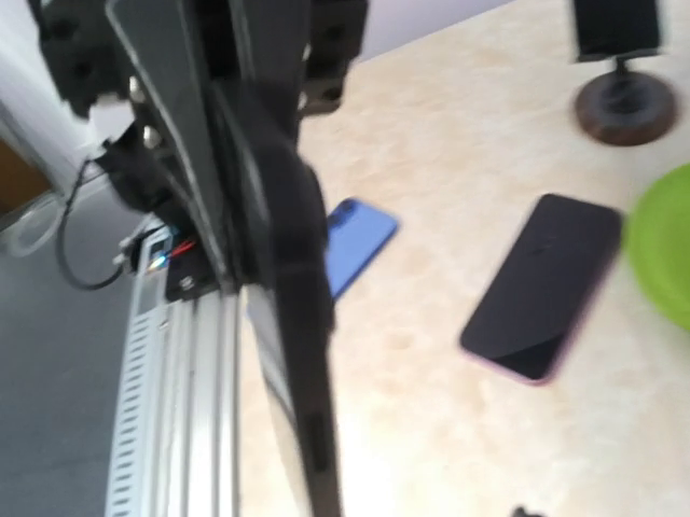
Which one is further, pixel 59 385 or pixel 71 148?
pixel 71 148

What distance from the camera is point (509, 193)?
0.44m

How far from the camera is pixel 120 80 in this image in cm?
15.6

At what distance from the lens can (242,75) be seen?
12.5 centimetres

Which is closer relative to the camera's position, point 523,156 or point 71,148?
point 523,156

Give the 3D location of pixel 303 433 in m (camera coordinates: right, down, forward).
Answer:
(-0.006, 0.031, 0.095)

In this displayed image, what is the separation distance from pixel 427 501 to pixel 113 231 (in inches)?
20.38

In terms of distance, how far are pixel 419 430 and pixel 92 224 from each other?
0.54m

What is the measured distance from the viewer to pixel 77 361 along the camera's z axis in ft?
1.81

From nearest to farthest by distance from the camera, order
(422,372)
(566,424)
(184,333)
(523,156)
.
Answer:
(566,424)
(422,372)
(523,156)
(184,333)

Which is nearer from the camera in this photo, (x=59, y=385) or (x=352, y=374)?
(x=352, y=374)

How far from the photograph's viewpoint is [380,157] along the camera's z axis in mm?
532

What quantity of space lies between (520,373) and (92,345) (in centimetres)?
43.6

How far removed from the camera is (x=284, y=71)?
0.414 ft

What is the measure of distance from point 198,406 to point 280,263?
40.3cm

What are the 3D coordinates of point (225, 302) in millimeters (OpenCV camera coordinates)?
(-106, 40, 504)

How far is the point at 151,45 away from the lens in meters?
0.12

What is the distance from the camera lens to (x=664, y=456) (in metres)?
0.28

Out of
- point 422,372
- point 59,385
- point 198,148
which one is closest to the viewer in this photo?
point 198,148

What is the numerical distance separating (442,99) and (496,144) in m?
0.10

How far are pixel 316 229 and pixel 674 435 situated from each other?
304 mm

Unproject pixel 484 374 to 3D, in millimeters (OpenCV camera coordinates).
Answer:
(97, 77, 359)

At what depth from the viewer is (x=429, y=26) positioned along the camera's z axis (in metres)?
0.66
